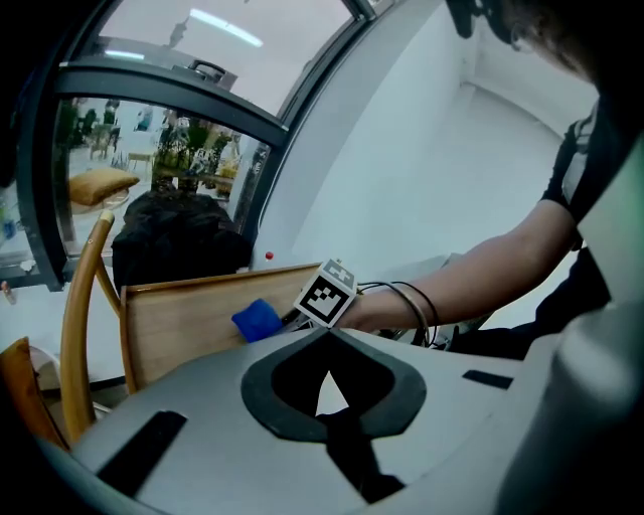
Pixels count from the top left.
**Question:** Which of the spot at <300, 156> and the spot at <295, 315> is at the greater distance from the camera?
[1] the spot at <300, 156>
[2] the spot at <295, 315>
**Answer:** [1]

**Question:** Identify whichever of the spot at <299, 217> and the spot at <243, 192> lies farther from the camera.
[1] the spot at <299, 217>
[2] the spot at <243, 192>
**Answer:** [2]

**Question:** Range to the spot at <225, 230>?
[1] 512 mm
[2] 252 mm
**Answer:** [1]

**Question:** Estimate depth: the spot at <285, 125>.
[1] 215 mm
[2] 318 mm
[3] 470 mm
**Answer:** [3]

**Question:** How far does the spot at <306, 115> lie from the point of view of this shot?
[1] 2266 mm
[2] 780 mm
[3] 458 mm
[4] 1330 mm
**Answer:** [3]

**Question:** If you stretched a string from the spot at <295, 315> straight to the spot at <306, 115>, how long would it be?
[1] 340 mm
[2] 170 mm
[3] 85 mm
[4] 682 mm
**Answer:** [4]

